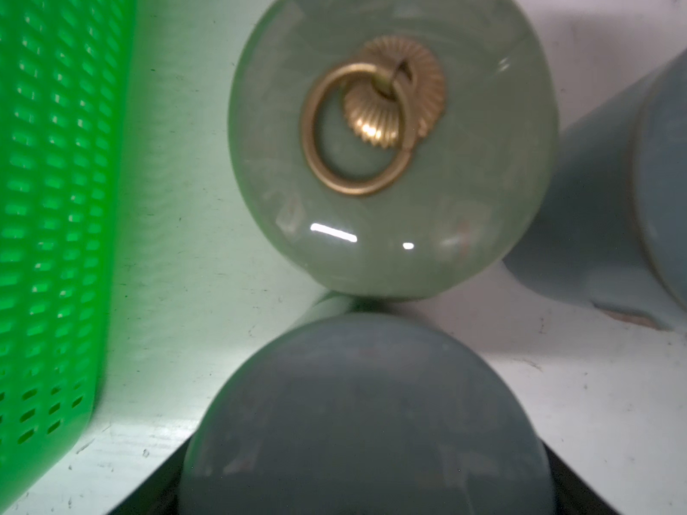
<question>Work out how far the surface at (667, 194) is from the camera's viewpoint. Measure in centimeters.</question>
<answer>6.2 cm.</answer>
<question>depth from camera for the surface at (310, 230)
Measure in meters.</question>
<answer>0.065 m.</answer>
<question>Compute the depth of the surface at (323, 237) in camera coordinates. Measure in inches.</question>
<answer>2.6 in.</answer>
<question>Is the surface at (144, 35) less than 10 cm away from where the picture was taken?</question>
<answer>No.</answer>
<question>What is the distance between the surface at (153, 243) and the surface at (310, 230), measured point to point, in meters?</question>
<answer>0.130 m.</answer>
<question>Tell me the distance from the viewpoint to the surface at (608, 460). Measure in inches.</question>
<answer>5.6 in.</answer>
